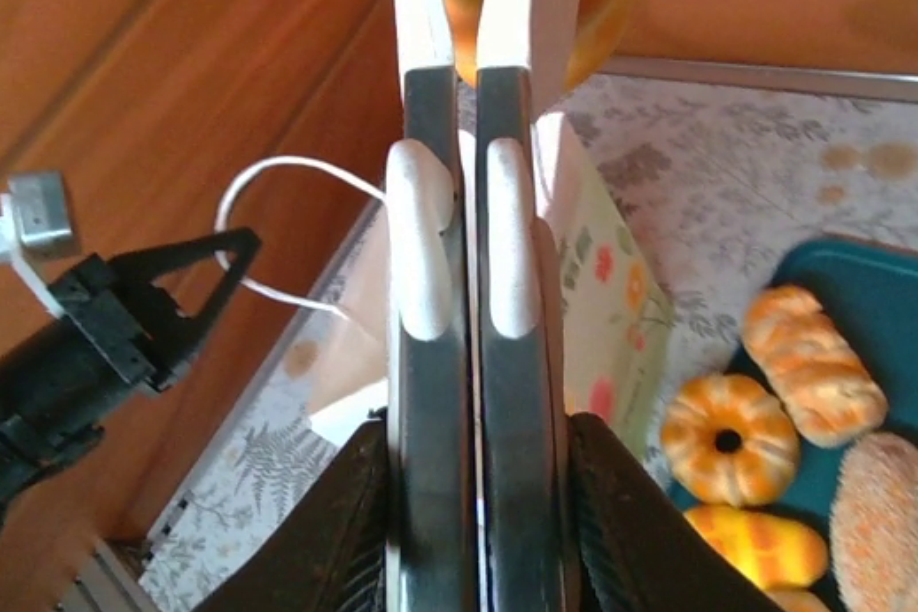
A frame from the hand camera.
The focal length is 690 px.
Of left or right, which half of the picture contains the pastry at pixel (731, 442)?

Right.

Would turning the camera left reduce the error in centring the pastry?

No.

